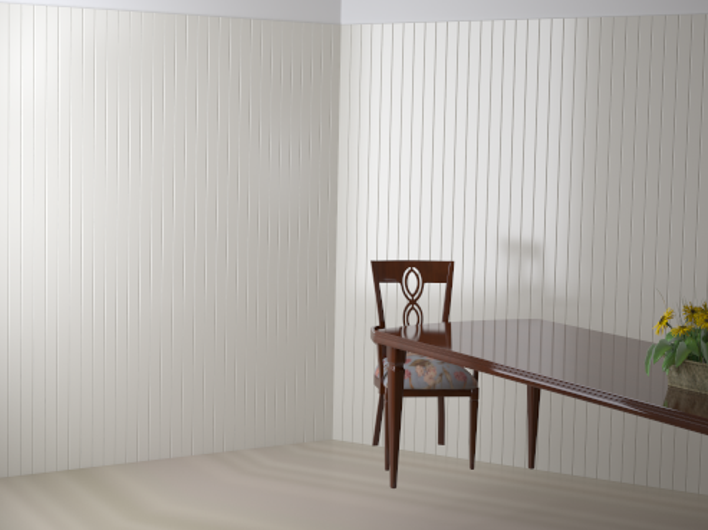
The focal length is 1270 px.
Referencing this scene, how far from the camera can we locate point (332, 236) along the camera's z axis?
5947 millimetres

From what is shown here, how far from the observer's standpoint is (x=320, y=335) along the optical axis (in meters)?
5.97

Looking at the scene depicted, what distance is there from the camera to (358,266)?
5922 mm

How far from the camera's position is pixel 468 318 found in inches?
225

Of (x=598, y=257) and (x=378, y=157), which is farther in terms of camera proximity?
(x=378, y=157)

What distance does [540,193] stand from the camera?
217 inches

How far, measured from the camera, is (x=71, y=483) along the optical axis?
5.16 m

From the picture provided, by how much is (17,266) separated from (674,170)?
8.92 feet

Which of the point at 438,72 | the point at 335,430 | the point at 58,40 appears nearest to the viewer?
the point at 58,40

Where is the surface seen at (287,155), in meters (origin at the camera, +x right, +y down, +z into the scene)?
(-0.30, -0.50, 5.78)

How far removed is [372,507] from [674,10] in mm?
2338

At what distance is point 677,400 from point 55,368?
9.27ft

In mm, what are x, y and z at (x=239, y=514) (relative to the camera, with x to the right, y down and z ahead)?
(-437, 946, 4819)

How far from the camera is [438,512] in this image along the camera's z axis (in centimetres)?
495

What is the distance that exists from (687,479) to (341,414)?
62.6 inches

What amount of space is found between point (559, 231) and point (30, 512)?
2467 millimetres

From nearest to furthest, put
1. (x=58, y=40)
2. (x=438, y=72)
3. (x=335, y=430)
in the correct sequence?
(x=58, y=40)
(x=438, y=72)
(x=335, y=430)

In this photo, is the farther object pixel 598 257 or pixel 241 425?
pixel 241 425

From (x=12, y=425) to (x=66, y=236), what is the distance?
2.69ft

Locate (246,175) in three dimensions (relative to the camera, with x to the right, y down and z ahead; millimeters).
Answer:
(-485, -400, 5676)

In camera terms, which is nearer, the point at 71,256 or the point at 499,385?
the point at 71,256

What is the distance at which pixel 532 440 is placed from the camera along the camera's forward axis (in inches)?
189

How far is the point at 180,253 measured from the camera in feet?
18.2
